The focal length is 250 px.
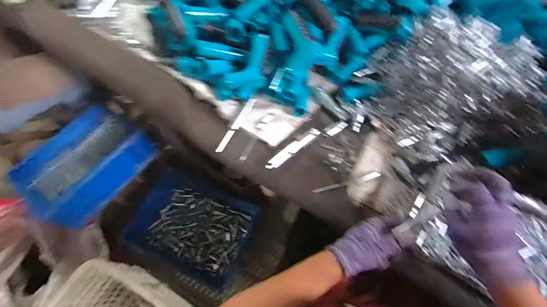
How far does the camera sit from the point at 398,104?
1.768 ft

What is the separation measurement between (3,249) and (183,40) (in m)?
0.812

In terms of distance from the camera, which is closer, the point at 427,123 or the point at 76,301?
the point at 427,123

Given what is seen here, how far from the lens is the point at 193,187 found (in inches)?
43.61

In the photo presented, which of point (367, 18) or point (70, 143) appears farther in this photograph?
point (70, 143)

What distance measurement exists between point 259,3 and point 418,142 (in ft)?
1.511

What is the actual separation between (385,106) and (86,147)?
0.883 meters

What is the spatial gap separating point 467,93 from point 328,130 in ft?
0.941

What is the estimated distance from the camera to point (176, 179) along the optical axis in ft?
3.656

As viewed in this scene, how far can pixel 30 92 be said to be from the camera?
2.742 feet

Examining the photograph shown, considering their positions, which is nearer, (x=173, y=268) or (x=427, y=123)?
(x=427, y=123)

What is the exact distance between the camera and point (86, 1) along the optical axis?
67.4 cm

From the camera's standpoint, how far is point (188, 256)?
36.68 inches

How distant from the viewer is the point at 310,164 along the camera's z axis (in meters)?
0.500

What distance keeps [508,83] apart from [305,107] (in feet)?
1.358

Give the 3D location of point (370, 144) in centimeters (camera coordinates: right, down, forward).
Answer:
(20.4, -1.8, 53.2)

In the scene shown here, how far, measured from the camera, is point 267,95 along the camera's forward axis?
0.562m

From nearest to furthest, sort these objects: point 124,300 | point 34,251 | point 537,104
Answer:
point 537,104, point 34,251, point 124,300

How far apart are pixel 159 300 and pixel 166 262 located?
11.59 inches

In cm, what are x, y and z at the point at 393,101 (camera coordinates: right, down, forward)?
(25.9, -11.1, 54.4)

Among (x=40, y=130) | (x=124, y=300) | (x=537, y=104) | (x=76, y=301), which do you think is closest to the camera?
(x=537, y=104)

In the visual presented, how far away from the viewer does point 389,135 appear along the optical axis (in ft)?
1.735

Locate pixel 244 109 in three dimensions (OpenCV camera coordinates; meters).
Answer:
(-0.063, -0.096, 0.549)
